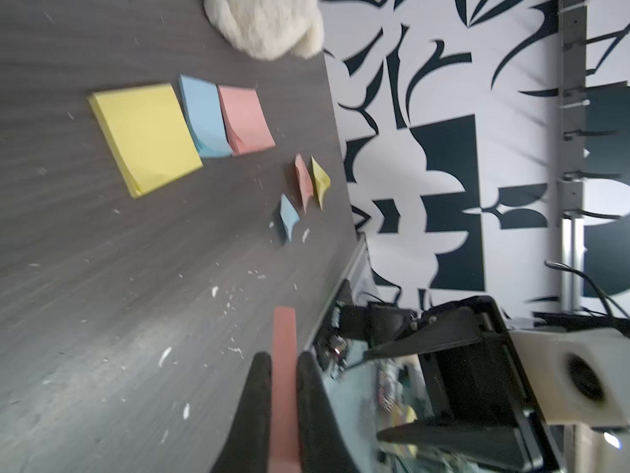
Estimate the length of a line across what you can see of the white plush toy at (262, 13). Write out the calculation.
True span: about 14.2 cm
Edge pixels: (205, 13), (320, 13)
Span in the image = 320 - 205 = 115 px
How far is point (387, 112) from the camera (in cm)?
70.8
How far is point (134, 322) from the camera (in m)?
0.228
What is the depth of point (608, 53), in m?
0.504
